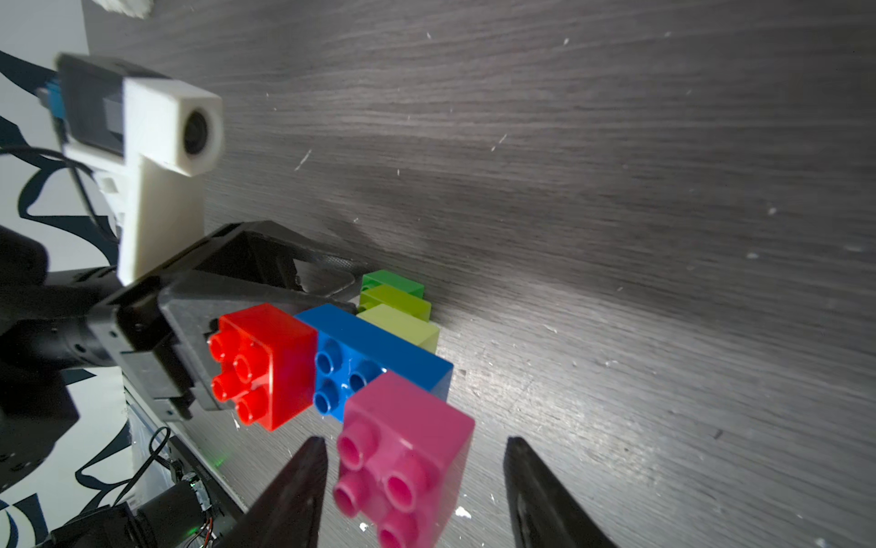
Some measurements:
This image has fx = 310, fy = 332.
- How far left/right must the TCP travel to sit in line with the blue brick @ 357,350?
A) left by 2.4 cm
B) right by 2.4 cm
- A)
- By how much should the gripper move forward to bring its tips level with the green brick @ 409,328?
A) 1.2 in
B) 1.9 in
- B)
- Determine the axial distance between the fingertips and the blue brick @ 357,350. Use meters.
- 0.021 m
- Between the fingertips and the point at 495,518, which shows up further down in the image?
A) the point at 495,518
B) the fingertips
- A)
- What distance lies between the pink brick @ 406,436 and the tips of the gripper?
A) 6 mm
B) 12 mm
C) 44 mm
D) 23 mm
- D)
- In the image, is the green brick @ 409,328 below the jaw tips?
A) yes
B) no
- B)
